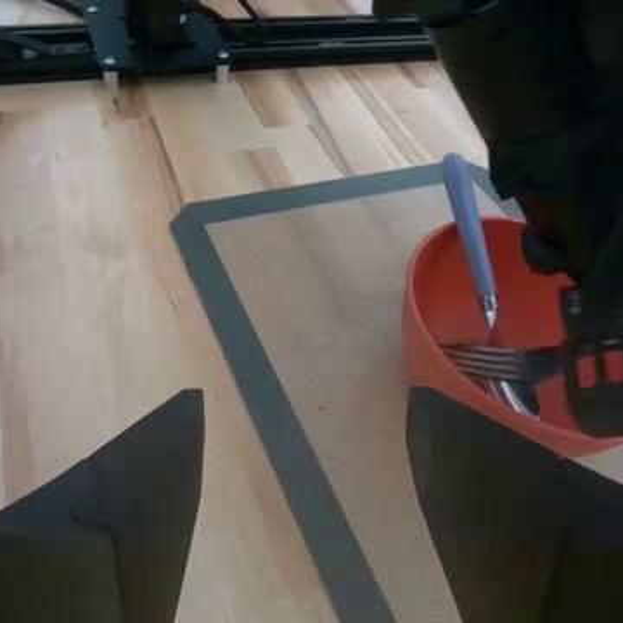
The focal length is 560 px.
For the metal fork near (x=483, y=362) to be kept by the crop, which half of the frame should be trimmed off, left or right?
Left
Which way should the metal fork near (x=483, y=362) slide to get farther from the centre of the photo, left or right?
Right
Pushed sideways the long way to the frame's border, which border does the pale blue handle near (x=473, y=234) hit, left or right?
Left
